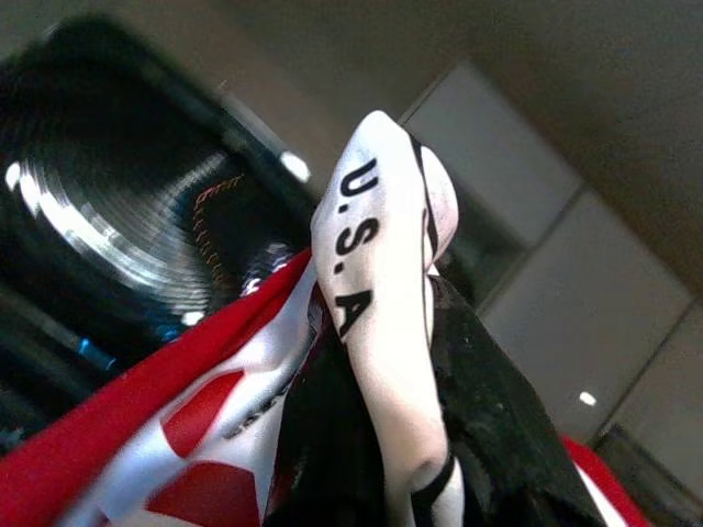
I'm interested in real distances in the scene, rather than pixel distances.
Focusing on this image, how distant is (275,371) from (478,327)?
46 mm

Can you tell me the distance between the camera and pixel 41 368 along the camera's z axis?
40.2 centimetres

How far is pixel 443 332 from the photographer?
0.205 ft

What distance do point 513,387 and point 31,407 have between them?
46.4 centimetres

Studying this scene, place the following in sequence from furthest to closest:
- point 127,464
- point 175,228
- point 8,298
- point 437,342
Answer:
point 175,228
point 8,298
point 127,464
point 437,342

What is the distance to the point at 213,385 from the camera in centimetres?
9.4

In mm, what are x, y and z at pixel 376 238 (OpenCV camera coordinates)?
(4, -3, 66)

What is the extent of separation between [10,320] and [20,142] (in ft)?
0.67

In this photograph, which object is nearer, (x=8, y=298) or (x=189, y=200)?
(x=8, y=298)

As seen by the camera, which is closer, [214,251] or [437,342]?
[437,342]

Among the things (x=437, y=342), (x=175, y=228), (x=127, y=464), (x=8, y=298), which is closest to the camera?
(x=437, y=342)

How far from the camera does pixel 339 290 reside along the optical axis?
0.07 m

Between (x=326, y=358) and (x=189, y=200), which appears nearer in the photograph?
(x=326, y=358)

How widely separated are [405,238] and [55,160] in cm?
57.0

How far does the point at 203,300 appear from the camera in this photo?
1.834 feet

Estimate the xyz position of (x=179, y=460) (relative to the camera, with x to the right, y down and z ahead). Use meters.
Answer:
(-0.033, 0.039, 0.084)

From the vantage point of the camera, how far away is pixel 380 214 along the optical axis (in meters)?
0.07

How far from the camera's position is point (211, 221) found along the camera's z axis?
59.9 cm

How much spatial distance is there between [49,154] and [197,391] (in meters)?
0.53

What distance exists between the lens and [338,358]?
61 mm

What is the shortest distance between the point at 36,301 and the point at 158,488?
0.44 metres

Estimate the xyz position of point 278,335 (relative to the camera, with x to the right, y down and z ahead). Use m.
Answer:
(-0.017, 0.017, 0.101)

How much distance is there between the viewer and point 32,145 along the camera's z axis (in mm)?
490
